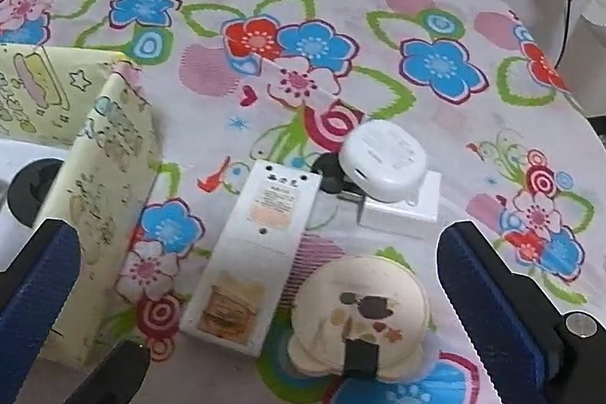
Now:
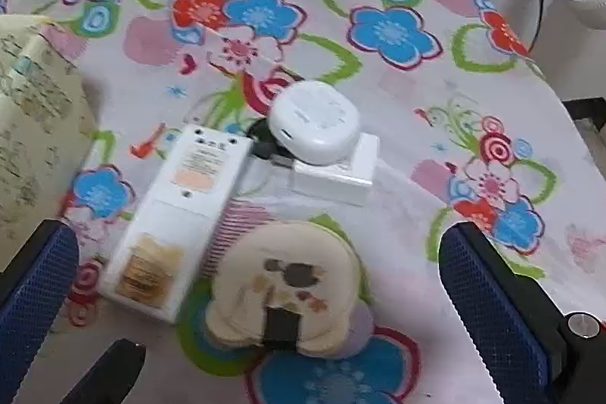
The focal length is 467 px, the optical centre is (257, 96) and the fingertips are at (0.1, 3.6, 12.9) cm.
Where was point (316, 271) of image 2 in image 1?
[390, 303]
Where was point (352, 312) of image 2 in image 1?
[423, 341]
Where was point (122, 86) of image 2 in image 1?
[182, 117]
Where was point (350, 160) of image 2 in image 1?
[416, 196]
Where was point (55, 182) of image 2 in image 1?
[127, 219]
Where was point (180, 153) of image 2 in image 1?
[253, 189]
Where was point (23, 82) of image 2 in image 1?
[105, 123]
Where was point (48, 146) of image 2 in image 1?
[124, 184]
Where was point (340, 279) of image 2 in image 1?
[413, 310]
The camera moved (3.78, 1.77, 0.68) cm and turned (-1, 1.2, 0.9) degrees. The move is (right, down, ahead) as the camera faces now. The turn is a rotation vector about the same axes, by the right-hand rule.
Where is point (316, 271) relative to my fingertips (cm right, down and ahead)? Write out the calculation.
Match in image 1: (390, 303)
Lens distortion: too large to triangulate
Depth ~ 21.9 cm
Right of the camera ~ 2.9 cm
Down from the camera ~ 8.7 cm
From the fingertips = (right, down, depth) - fingertips = (2.9, 8.7, 21.9) - (0.1, 3.6, 12.9) = (2.8, 5.1, 9.0) cm
Would the fingertips close on that exact spot? no
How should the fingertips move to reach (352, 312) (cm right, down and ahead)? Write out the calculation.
Match in image 1: (423, 341)
Lens distortion: too large to triangulate
Depth ~ 20.7 cm
Right of the camera ~ 4.6 cm
Down from the camera ~ 10.5 cm
From the fingertips = (right, down, depth) - fingertips = (4.6, 10.5, 20.7) - (0.1, 3.6, 12.9) = (4.5, 6.9, 7.8) cm
Would the fingertips close on that exact spot? no
